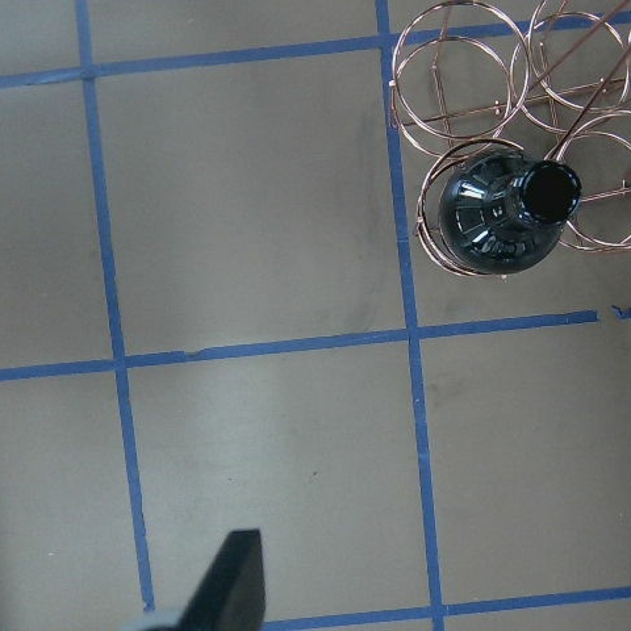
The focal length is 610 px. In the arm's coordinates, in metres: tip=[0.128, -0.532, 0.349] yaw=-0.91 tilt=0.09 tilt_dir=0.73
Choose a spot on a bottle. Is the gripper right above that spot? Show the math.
Bottle: pixel (508, 204)
Going straight down, the gripper lands at: (417, 386)
Gap right in the picture ≈ 0.037 m
Gap up in the picture ≈ 0.108 m
Picture right, in the arm's axes = (cos(yaw), sin(yaw)) = (cos(-0.91), sin(-0.91)) = (0.614, -0.790)
Picture up, in the arm's axes = (-sin(yaw), cos(yaw)) = (0.790, 0.614)
Move = gap right × picture right + gap up × picture up = 0.037 × (0.614, -0.790) + 0.108 × (0.790, 0.614) = (0.108, 0.037) m
Target = tip + move = (0.128, -0.532) + (0.108, 0.037) = (0.236, -0.495) m
Distance to move = √(0.108² + 0.037²) = 0.114 m
Lined up (within 0.02 m)? 0.114 ≥ 0.02, so no
